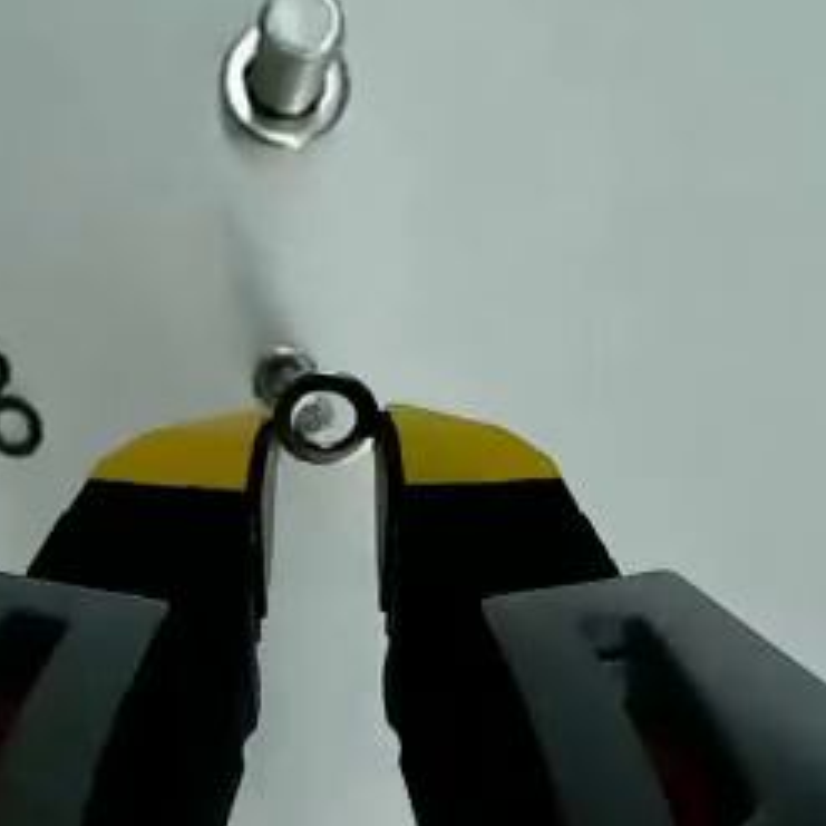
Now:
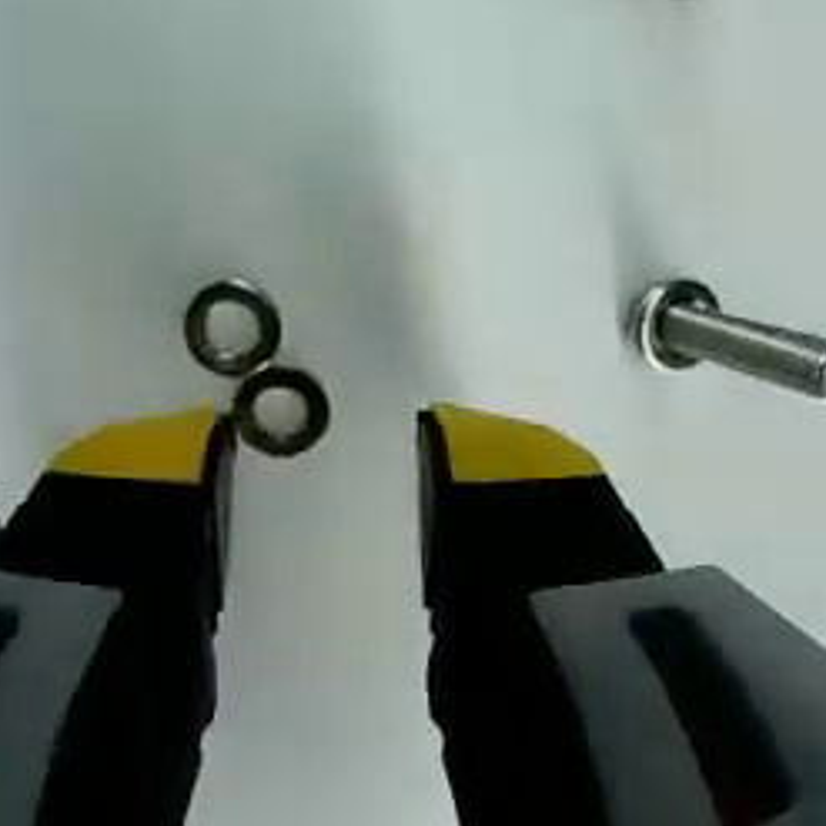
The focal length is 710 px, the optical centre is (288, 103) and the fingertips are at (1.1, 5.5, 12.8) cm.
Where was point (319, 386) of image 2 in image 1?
[37, 411]
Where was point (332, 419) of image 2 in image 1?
[48, 437]
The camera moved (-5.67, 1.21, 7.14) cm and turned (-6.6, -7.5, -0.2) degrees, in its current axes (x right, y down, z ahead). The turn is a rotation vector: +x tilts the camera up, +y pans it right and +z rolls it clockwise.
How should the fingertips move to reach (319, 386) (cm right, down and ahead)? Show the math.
In image 1: (37, 411)
Lens distortion: too large to triangulate
Depth ≈ 13.7 cm
Right of the camera ≈ 0.6 cm
Down from the camera ≈ 5.8 cm
Offset = (right, down, depth) - fingertips = (0.6, 5.8, 13.7) - (1.1, 5.5, 12.8) = (-0.5, 0.3, 0.9) cm
Would the fingertips close on that exact spot? maybe
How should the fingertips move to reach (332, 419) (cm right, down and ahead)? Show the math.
In image 1: (48, 437)
Lens distortion: too large to triangulate
Depth ≈ 13.7 cm
Right of the camera ≈ 0.9 cm
Down from the camera ≈ 6.6 cm
Offset = (right, down, depth) - fingertips = (0.9, 6.6, 13.7) - (1.1, 5.5, 12.8) = (-0.2, 1.1, 0.9) cm
Would the fingertips close on that exact spot? maybe
